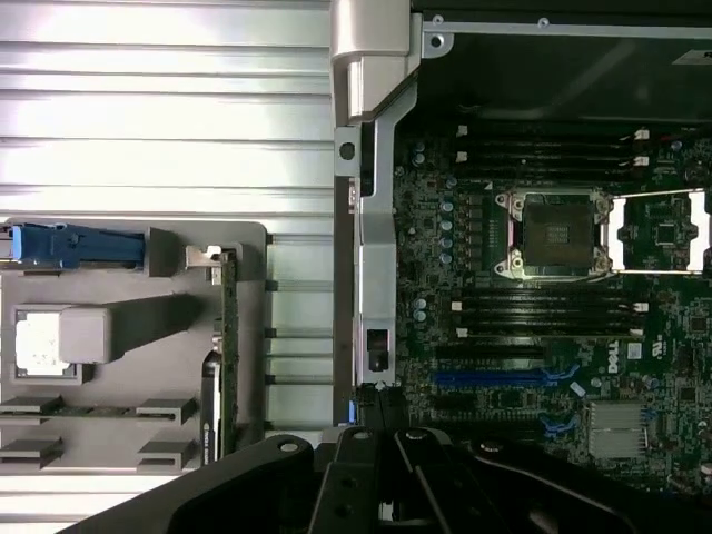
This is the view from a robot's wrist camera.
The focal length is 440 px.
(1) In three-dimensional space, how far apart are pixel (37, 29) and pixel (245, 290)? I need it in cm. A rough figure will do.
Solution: Somewhere around 28 cm.
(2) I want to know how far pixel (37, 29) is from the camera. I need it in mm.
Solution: Approximately 363 mm.
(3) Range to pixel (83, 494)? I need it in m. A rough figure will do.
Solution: It's about 0.37 m away.
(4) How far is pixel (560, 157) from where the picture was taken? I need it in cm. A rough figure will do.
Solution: Somewhere near 35 cm.
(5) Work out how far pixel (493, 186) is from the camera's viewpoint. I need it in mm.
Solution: 352 mm.
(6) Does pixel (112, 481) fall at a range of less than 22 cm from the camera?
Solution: No.
